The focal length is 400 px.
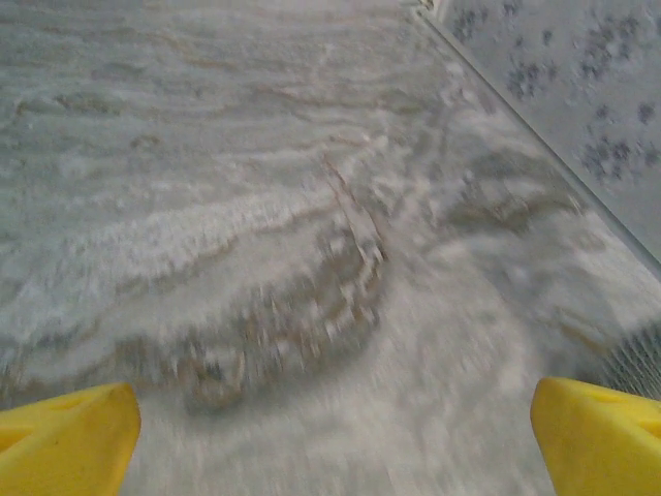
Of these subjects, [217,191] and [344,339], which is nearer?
[344,339]

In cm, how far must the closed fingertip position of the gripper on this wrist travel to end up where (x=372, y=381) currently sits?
5.9

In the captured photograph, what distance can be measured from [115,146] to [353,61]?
0.179 m

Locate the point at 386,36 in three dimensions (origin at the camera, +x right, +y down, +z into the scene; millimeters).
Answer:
(45, -175, 332)

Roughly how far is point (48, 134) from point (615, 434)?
0.262 m

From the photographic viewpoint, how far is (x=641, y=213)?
28.7 centimetres

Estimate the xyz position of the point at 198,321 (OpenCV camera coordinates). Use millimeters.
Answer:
(-52, 28, 156)

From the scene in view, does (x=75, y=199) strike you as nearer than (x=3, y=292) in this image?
No

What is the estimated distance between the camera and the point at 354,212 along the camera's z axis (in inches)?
7.95

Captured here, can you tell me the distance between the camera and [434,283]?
0.591 feet

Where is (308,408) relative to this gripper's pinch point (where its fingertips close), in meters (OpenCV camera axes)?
(-0.009, 0.020, 0.047)

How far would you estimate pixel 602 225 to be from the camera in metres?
0.217

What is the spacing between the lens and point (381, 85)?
28.1 cm

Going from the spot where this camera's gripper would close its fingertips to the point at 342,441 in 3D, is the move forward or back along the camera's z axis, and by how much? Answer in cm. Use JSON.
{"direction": "forward", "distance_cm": 4.1}

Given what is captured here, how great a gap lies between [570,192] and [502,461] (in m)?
0.163

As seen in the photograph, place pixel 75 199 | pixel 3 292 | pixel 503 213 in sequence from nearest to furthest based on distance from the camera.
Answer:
1. pixel 3 292
2. pixel 75 199
3. pixel 503 213

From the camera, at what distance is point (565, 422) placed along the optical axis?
82 mm

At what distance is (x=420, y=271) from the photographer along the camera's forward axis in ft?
0.603

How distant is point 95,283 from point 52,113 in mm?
125

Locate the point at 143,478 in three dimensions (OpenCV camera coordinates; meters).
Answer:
(-0.058, 0.070, 0.122)

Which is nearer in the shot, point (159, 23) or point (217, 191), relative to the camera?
point (217, 191)

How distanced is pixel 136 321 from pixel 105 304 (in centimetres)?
1.5

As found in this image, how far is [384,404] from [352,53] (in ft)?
0.860

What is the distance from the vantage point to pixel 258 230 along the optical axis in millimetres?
187

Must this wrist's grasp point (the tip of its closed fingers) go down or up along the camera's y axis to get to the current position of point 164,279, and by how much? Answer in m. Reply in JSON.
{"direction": "up", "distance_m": 0.023}

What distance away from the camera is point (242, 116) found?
0.789ft

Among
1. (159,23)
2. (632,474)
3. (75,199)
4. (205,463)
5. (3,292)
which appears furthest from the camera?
(159,23)
